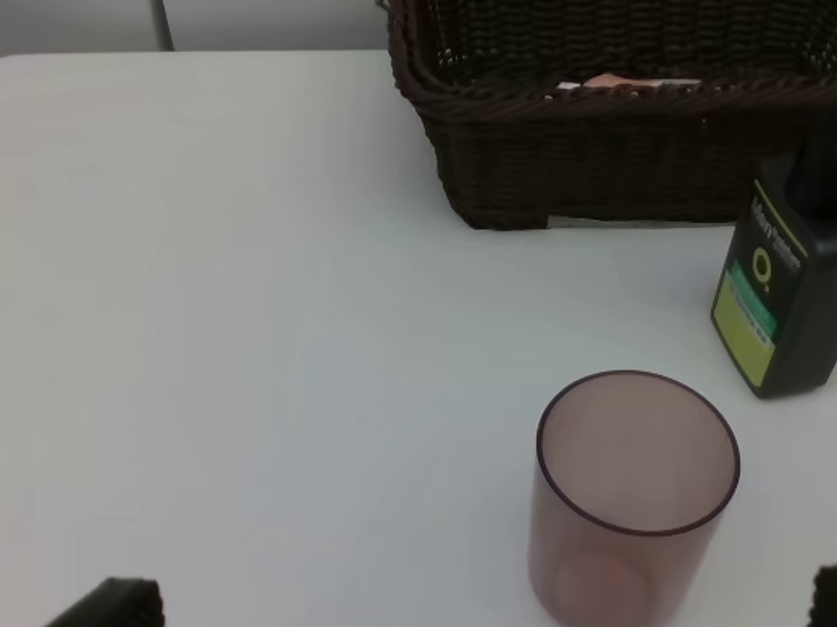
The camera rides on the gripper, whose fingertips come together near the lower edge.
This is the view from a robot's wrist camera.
Taken left-right from the claw, the bottle at (x=808, y=252) is located 14 centimetres right.
Taken left-right from the claw, the cup at (x=639, y=464) is located 7 centimetres right.
Counting only the direction the gripper points, the bottle at (x=808, y=252) is ahead of the jaw tips by 28 centimetres.
Along the gripper's pointing direction, the cup at (x=639, y=464) lies ahead of the fingertips by 23 centimetres.
